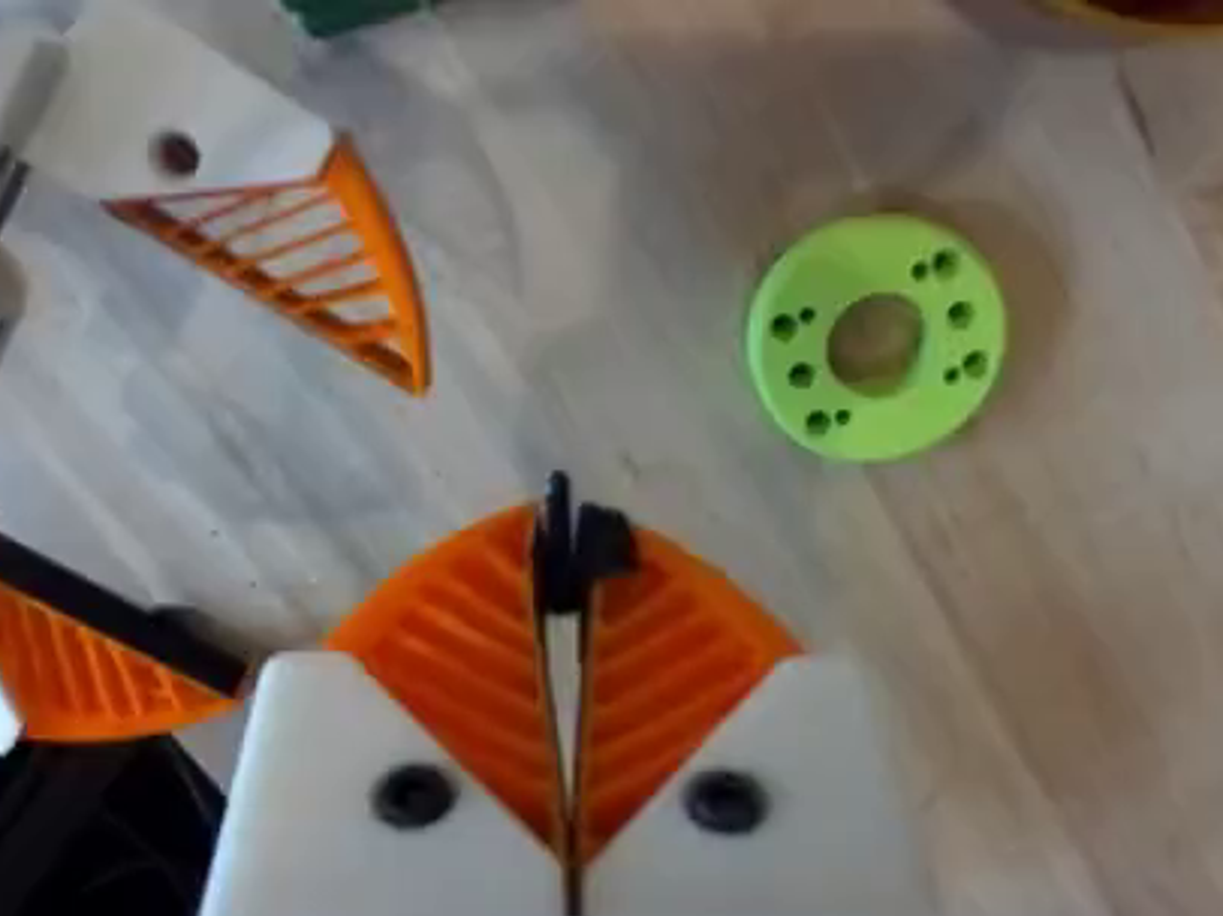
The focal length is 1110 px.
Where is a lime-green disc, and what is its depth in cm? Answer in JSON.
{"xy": [884, 254], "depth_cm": 38.3}
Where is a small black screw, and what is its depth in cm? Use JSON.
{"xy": [724, 796], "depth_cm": 13.8}
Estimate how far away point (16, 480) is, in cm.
44.2
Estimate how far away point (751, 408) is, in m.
0.423
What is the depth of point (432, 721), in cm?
15.8
